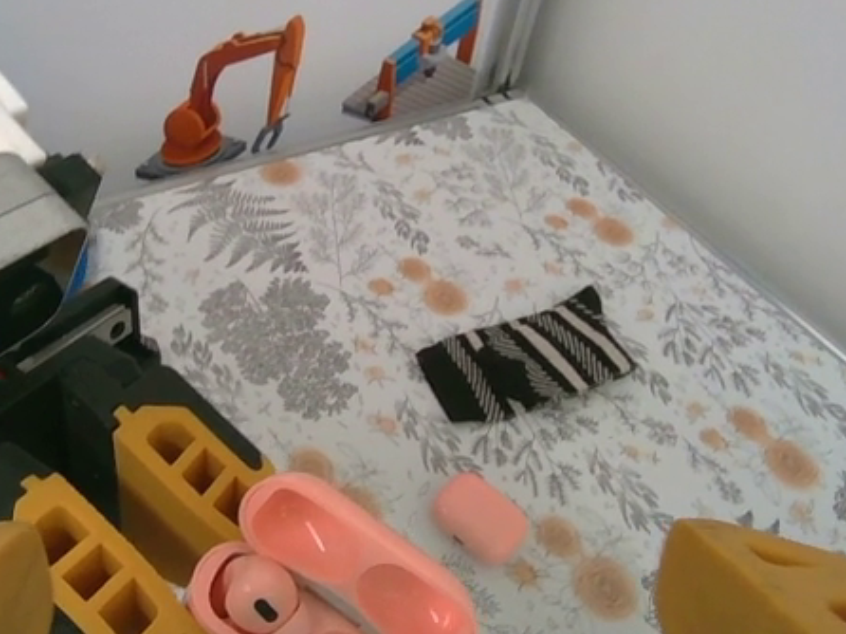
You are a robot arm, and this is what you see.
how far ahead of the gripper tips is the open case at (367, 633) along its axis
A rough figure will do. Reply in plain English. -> The remaining forward travel before the fingers are even with the open case at (367, 633) is 5 centimeters.
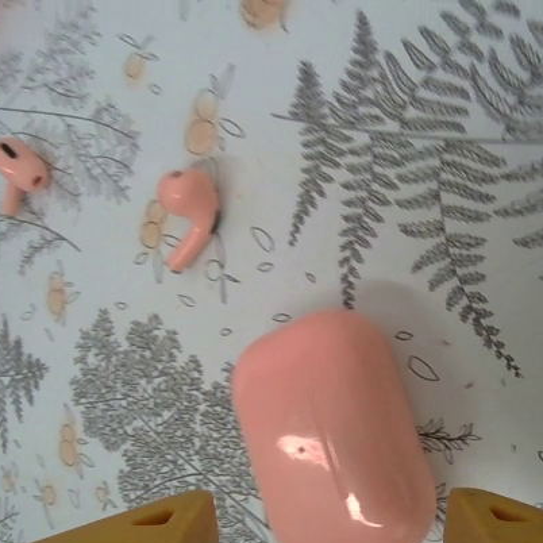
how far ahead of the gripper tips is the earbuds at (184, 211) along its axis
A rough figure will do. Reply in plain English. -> The remaining forward travel before the fingers are even with the earbuds at (184, 211) is 8 centimeters.
